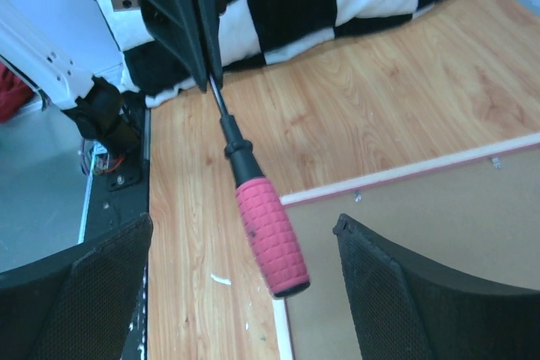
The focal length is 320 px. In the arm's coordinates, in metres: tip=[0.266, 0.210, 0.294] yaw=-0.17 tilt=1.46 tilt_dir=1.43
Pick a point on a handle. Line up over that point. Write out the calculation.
Handle: at (271, 236)
Where the gripper would land: (243, 220)
Error right in the picture ≈ 0.013 m
Error up in the picture ≈ -0.010 m
Picture right, in the arm's axes = (cos(yaw), sin(yaw)) = (cos(-0.17), sin(-0.17)) = (0.986, -0.169)
Picture up, in the arm's axes = (-sin(yaw), cos(yaw)) = (0.169, 0.986)
Move = error right * picture right + error up * picture up = 0.013 * (0.986, -0.169) + (-0.010) * (0.169, 0.986) = (0.011, -0.012) m
New position = tip + move = (0.266, 0.210) + (0.011, -0.012) = (0.277, 0.198) m
Distance to move = sqrt(0.011^2 + (-0.012)^2) = 0.016 m
Lined up before the move (within 0.02 m)? 0.016 < 0.02, so yes
